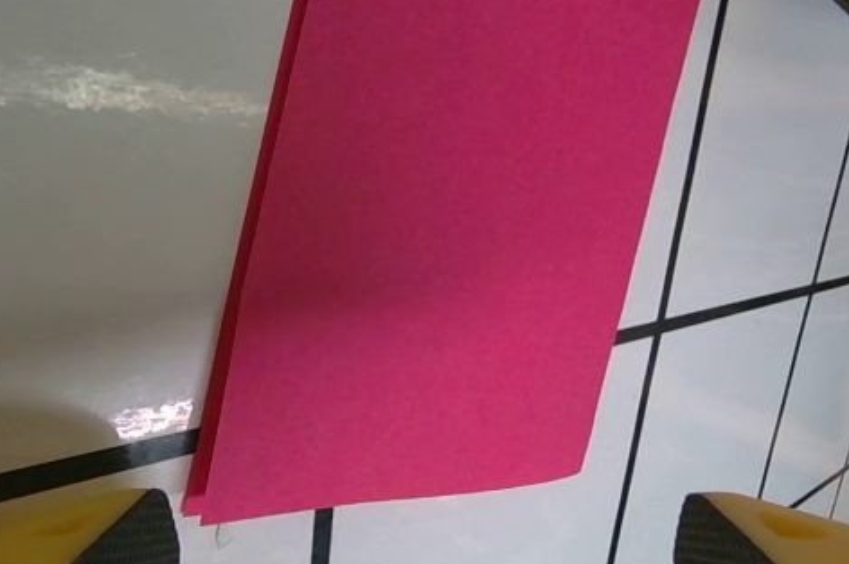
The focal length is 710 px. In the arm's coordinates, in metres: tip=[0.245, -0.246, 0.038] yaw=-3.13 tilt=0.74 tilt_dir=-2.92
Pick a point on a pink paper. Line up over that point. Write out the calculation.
Pink paper: at (484, 54)
Going straight down, the gripper lands at: (302, 433)
Offset right in the image ≈ 0.039 m
Offset up in the image ≈ 0.059 m
Image right, in the arm's axes = (cos(yaw), sin(yaw)) = (cos(-3.13), sin(-3.13)) = (-1.000, -0.012)
Image up, in the arm's axes = (-sin(yaw), cos(yaw)) = (0.012, -1.000)
Move = offset right × image right + offset up × image up = 0.039 × (-1.000, -0.012) + 0.059 × (0.012, -1.000) = (-0.038, -0.059) m
Target = tip + move = (0.245, -0.246) + (-0.038, -0.059) = (0.207, -0.305) m
Distance to move = √((-0.038)² + (-0.059)²) = 0.070 m
Lined up before the move (within 0.02 m)? 0.070 ≥ 0.02, so no
